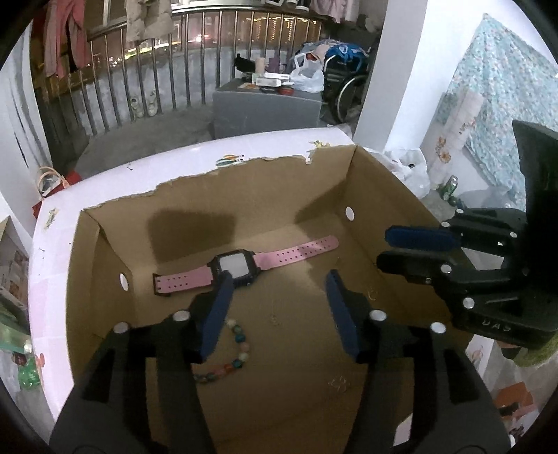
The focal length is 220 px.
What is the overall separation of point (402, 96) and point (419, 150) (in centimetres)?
38.6

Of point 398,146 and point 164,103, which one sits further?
point 164,103

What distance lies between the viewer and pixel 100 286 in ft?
0.407

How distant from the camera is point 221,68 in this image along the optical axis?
157.6cm

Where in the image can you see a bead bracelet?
(237, 353)

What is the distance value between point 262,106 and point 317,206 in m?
0.867

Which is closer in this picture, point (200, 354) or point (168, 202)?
point (200, 354)

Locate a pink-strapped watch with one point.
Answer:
(234, 267)

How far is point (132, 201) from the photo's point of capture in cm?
15.0

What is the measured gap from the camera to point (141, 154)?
1.191m

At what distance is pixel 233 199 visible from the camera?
204mm

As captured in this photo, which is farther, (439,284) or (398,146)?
(398,146)

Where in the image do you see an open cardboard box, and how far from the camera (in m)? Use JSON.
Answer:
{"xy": [265, 196], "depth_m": 0.219}

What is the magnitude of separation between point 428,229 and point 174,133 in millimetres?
1692

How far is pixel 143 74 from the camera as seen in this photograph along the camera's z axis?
1.255 m

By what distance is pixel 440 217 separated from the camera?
1.054 metres

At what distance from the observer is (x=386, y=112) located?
1.018m

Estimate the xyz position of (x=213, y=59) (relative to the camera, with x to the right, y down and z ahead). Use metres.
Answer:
(-0.614, -1.492, 1.471)

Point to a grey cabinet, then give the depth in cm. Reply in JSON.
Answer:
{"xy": [265, 108], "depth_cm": 93.7}

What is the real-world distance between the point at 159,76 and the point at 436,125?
2.280 meters

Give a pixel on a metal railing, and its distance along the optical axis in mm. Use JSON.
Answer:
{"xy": [157, 80], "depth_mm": 1377}

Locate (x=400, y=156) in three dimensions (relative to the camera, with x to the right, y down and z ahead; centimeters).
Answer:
(76.0, -42.1, 115.1)
